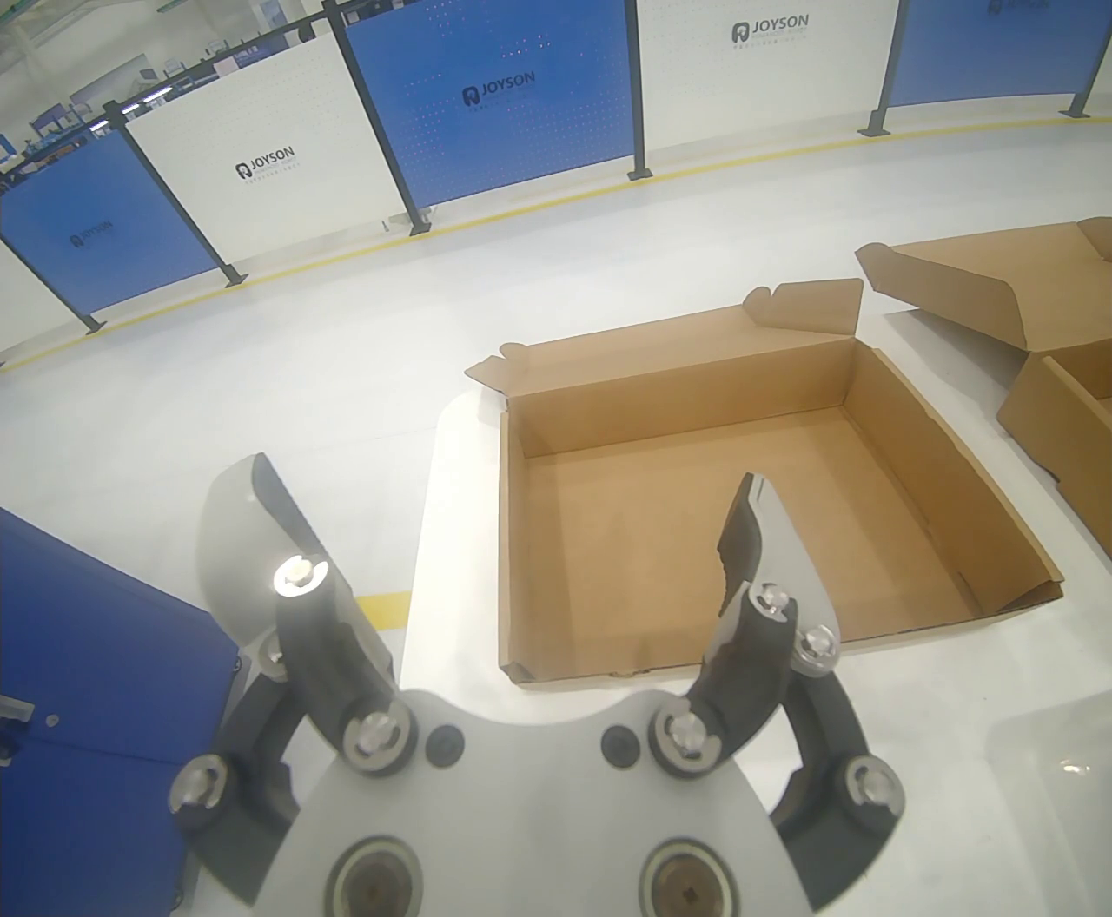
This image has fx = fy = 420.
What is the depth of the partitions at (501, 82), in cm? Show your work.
True span ~ 144.3 cm
Edge pixels: (377, 115), (628, 50)
Apparent span = sqrt((628 - 377)**2 + (115 - 50)**2) = 259 px
Distance from the camera = focal length * true span / apparent span = 420 * 144.3 / 259 = 234.0 cm
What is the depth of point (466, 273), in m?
2.262
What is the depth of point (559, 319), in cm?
180.8
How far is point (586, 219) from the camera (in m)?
2.388
